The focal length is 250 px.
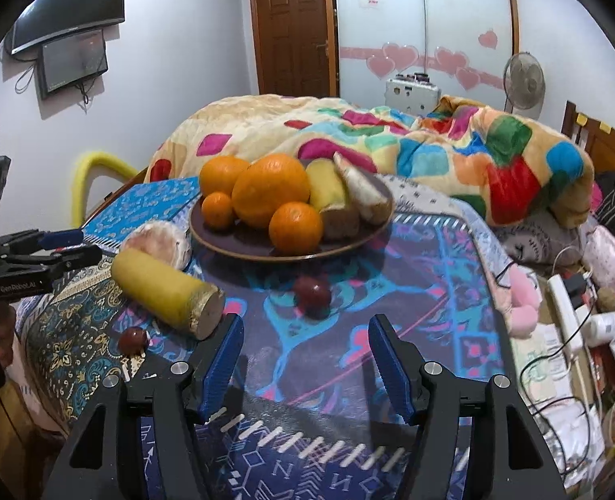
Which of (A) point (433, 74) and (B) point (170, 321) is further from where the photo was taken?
(A) point (433, 74)

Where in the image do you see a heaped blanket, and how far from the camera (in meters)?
(453, 152), 0.468 meters

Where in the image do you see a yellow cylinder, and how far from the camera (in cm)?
(162, 289), 13.0 cm

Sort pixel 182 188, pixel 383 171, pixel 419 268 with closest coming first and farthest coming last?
1. pixel 419 268
2. pixel 182 188
3. pixel 383 171

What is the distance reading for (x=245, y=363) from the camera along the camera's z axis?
0.13m

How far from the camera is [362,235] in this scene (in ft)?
0.59

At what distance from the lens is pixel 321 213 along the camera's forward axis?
7.03 inches

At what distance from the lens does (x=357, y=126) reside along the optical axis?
2.318ft

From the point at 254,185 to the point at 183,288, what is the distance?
89 mm

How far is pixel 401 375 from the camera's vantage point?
0.234 feet

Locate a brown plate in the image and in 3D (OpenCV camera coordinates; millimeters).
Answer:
(246,242), at (-49, -6, 198)

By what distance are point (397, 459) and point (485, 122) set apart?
2.507 ft

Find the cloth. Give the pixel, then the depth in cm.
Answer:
(431, 266), 17.7 cm

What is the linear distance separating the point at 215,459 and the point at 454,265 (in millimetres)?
206

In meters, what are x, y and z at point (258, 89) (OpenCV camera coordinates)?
(-0.539, -1.804, 2.341)

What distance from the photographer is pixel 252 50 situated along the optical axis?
202.3cm

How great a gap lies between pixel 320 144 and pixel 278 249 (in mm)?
321

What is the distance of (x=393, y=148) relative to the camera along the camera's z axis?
0.47m

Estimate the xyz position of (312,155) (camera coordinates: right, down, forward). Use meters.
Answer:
(0.010, -0.173, 0.436)

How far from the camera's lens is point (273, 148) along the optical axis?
0.53 m

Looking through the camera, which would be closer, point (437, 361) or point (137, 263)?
point (437, 361)
